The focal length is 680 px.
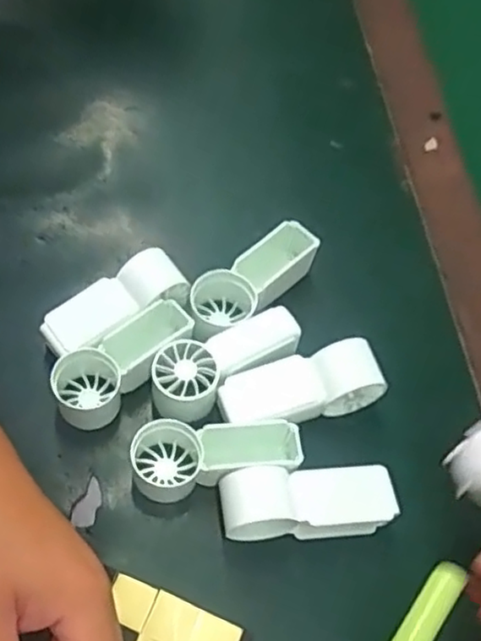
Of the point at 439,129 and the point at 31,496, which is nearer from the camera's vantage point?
the point at 31,496

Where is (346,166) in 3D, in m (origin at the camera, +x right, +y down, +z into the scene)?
(0.072, -0.106, 0.535)

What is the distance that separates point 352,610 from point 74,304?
24.2 centimetres

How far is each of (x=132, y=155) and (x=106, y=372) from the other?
0.208 m

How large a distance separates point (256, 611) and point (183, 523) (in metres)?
0.066

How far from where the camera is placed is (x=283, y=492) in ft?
1.194

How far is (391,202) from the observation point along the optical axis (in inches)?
20.33

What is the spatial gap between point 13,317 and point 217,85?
274mm

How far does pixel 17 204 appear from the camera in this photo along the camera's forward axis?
49.0cm

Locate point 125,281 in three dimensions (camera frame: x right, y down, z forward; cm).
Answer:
(-7.2, -2.3, 42.5)

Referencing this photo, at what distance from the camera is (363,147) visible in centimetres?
53.8

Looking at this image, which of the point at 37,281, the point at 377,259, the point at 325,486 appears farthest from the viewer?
the point at 377,259

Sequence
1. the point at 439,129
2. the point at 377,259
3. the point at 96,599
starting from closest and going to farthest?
the point at 96,599, the point at 377,259, the point at 439,129

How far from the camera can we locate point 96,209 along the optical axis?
1.646 feet

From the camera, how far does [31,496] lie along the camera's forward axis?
29.4 centimetres

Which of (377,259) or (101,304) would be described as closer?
(101,304)

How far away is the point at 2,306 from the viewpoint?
1.447 feet

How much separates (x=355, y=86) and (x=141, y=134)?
6.41 inches

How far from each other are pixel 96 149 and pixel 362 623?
0.393 m

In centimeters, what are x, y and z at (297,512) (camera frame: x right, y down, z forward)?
(3.0, 10.2, 35.9)

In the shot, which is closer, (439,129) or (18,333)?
(18,333)

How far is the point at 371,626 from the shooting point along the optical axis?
0.372 metres

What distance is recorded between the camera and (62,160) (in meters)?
0.535
